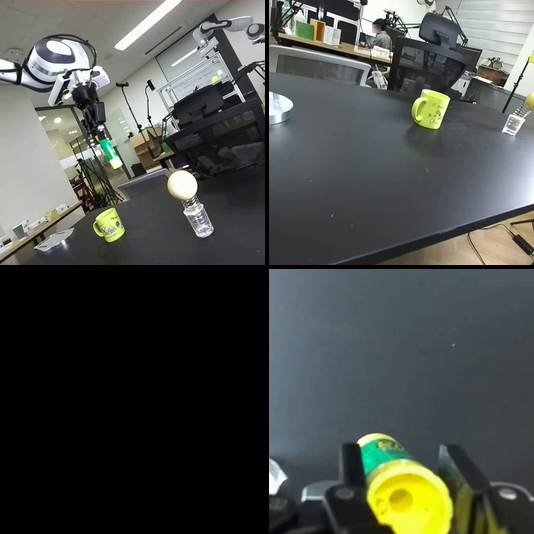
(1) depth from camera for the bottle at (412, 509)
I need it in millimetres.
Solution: 163
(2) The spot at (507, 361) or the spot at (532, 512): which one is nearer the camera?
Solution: spot at (532, 512)
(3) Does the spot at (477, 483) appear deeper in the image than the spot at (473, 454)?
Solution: no
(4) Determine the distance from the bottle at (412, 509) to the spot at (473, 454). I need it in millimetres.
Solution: 380
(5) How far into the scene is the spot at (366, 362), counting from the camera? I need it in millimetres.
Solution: 516
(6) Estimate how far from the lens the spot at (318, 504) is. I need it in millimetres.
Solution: 127
